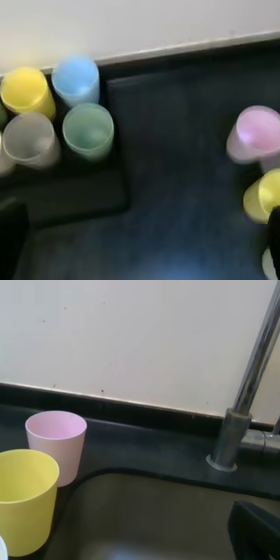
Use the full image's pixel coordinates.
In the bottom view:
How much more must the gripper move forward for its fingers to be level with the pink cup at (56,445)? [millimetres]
I'd say 174 mm.
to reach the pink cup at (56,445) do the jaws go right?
nope
